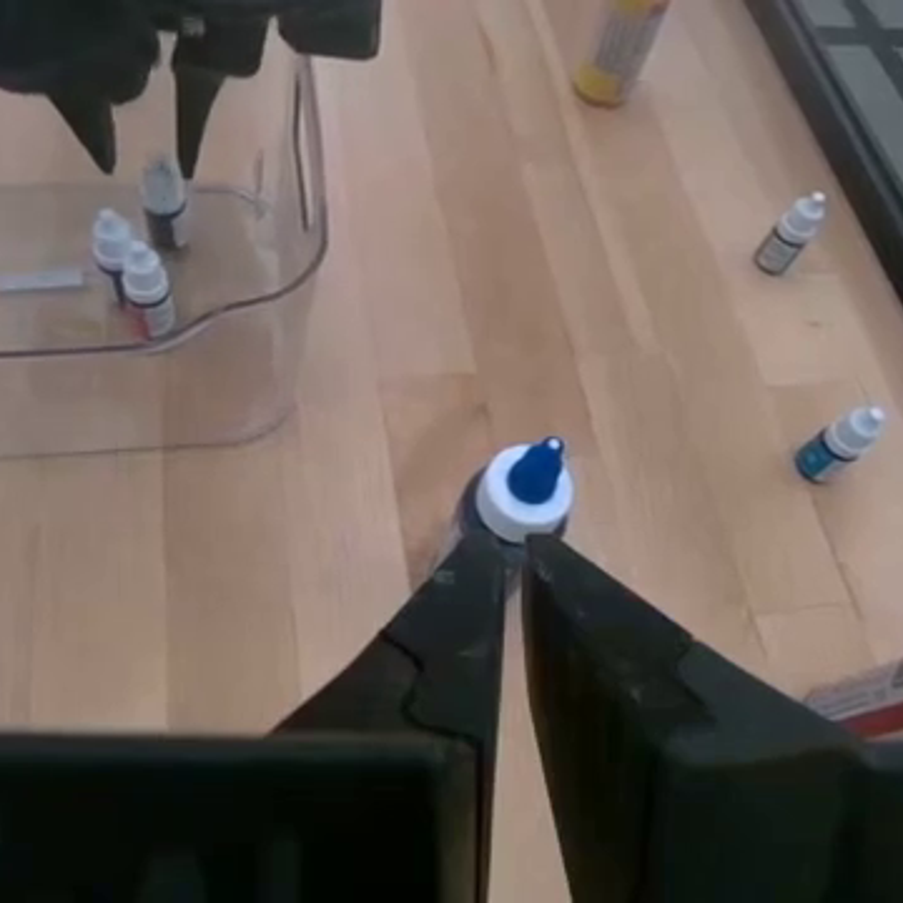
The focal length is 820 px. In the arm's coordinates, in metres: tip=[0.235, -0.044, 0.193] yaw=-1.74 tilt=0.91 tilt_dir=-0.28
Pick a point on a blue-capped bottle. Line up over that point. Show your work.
Blue-capped bottle: pixel (849, 437)
Where the gripper would land: (387, 802)
Gap right in the image ≈ 0.189 m
Gap up in the image ≈ 0.143 m
Image right, in the arm's axes = (cos(yaw), sin(yaw)) = (cos(-1.74), sin(-1.74)) = (-0.168, -0.986)
Image up, in the arm's axes = (-sin(yaw), cos(yaw)) = (0.986, -0.168)
Move = gap right × image right + gap up × image up = 0.189 × (-0.168, -0.986) + 0.143 × (0.986, -0.168) = (0.109, -0.210) m
Target = tip + move = (0.235, -0.044) + (0.109, -0.210) = (0.344, -0.254) m
Length of the move = √(0.109² + (-0.210)²) = 0.237 m
Lined up already (within 0.02 m)? 0.237 ≥ 0.02, so no
